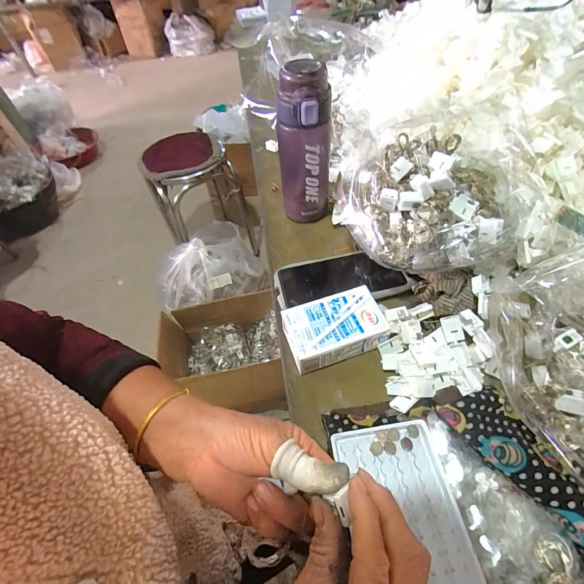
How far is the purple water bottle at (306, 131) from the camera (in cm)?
44.2
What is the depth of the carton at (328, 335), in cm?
36.8
